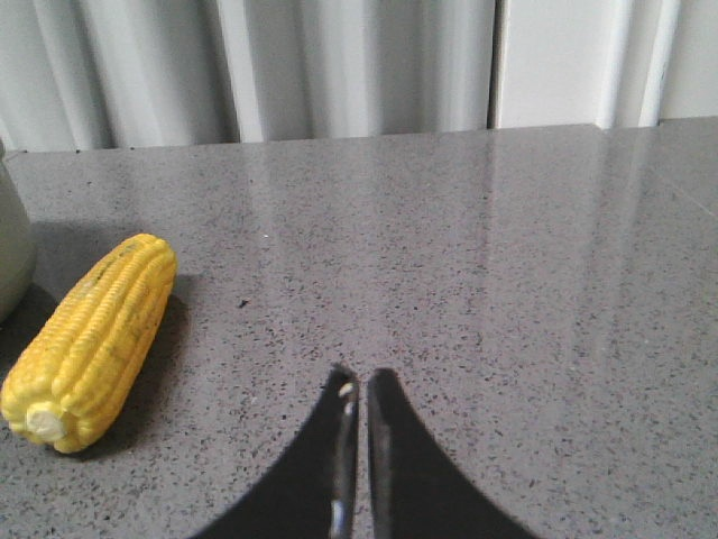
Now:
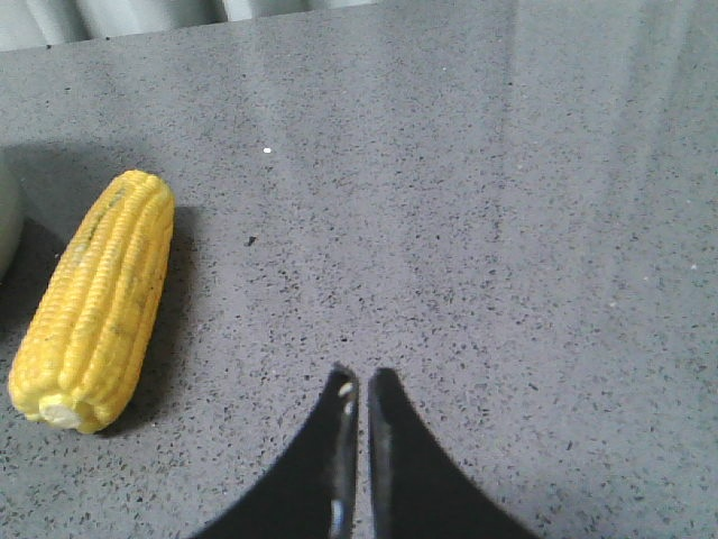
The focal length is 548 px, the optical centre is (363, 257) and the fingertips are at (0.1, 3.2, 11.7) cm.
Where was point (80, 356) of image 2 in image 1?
[75, 366]
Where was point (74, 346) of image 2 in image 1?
[71, 357]
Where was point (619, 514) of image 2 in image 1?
out of view
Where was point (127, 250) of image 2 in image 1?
[130, 291]
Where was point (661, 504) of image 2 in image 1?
[618, 537]
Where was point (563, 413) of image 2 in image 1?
[526, 456]
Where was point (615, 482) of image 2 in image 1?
[574, 516]
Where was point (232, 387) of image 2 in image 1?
[211, 423]
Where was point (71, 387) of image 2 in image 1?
[61, 394]
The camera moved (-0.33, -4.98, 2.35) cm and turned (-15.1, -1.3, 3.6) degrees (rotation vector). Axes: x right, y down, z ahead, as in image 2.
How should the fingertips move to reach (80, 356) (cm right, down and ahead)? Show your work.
In image 1: (75, 366)
Lens distortion: small
Corrected for the turn = (75, 366) rotated by (15.1, 1.3, -3.6) degrees = (99, 237)
Disparity in y = 237 - 356 = -119 px
Pixels from centre = 237 - 257 = -20 px
Depth = (focal length * move down - pixels from centre * move ahead) / disparity = (548 * (-4.98) - (-20) * 2.35) / (-119) = (-2729.04 - (-47)) / (-119) = -2682.04 / (-119) = 22.5 cm
Right of the camera = (x - centre x) * depth / focal length = (80 - 363) * 22.5 / 548 = -11.6 cm
Down from the camera = (y - centre y) * depth / focal length = (356 - 257) * 22.5 / 548 = 4.1 cm
From the fingertips = (right, down, depth) - fingertips = (-11.6, 4.1, 22.5) - (0.1, 3.2, 11.7) = (-11.7, 0.9, 10.8) cm
If I closed now, would that point be between the fingertips? no
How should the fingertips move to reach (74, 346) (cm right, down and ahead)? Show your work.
In image 1: (71, 357)
Lens distortion: small
Corrected for the turn = (71, 357) rotated by (15.1, 1.3, -3.6) degrees = (94, 228)
Disparity in y = 228 - 346 = -118 px
Pixels from centre = 228 - 257 = -29 px
Depth = (focal length * move down - pixels from centre * move ahead) / disparity = (548 * (-4.98) - (-29) * 2.35) / (-118) = (-2729.04 - (-68.15)) / (-118) = -2660.89 / (-118) = 22.5 cm
Right of the camera ≈ -11.7 cm
Down from the camera ≈ 3.6 cm
From the fingertips = (right, down, depth) - fingertips = (-11.7, 3.6, 22.5) - (0.1, 3.2, 11.7) = (-11.8, 0.4, 10.8) cm
If I closed now, would that point be between the fingertips? no
